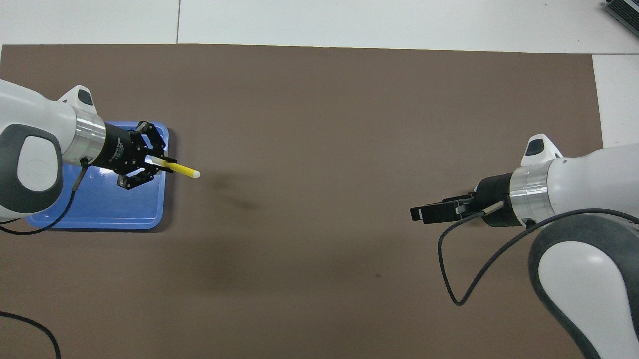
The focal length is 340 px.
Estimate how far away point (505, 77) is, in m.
0.931
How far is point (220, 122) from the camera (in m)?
0.898
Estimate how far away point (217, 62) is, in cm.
92.7
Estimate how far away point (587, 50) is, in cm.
93.9
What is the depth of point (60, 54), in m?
0.929
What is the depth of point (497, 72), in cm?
93.2
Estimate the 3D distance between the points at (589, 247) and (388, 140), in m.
0.628
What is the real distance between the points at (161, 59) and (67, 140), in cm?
48.2
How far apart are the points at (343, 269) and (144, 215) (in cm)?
51.6
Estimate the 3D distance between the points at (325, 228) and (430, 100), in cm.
44.3
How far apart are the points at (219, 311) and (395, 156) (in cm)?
58.4
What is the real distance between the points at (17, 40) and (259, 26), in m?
0.662
